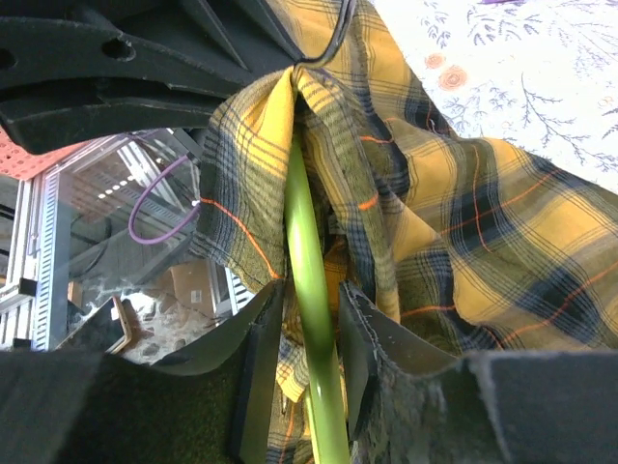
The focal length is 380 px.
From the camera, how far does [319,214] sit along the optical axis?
148 mm

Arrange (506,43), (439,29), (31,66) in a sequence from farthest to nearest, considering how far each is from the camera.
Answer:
(439,29)
(506,43)
(31,66)

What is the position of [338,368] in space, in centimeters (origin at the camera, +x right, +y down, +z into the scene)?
(0.9, 4.7, 13.5)

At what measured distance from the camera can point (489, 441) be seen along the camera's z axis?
30 mm

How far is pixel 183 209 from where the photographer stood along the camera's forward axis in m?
0.59

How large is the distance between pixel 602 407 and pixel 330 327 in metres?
0.11

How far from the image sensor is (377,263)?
0.458 feet

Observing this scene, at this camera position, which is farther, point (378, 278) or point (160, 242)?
point (160, 242)

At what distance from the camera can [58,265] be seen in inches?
26.23

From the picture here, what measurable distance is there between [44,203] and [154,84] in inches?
29.77

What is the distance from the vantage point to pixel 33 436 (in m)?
0.03

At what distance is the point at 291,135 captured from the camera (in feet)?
0.42

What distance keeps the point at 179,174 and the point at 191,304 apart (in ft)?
0.78

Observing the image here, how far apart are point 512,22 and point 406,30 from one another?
0.14 m

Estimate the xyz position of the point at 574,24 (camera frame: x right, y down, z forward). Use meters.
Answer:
(0.306, -0.247, 0.437)

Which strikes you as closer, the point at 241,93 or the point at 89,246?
the point at 241,93

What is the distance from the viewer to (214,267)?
513 millimetres
